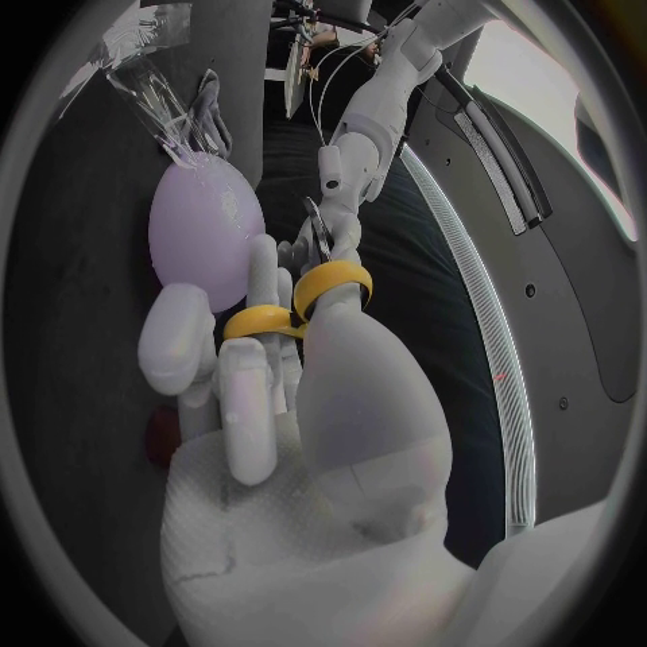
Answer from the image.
[request] Does the balloon at pixel x=205, y=229 appear deeper in the image than the point at x=467, y=245? True or false?
[reply] false
[request] Guess how far the point at x=422, y=268 is from the lens. Round it.
[reply] 121 centimeters
[request] What's the z-distance of the point at x=423, y=349 from the camera? Round it.
[reply] 94 centimeters
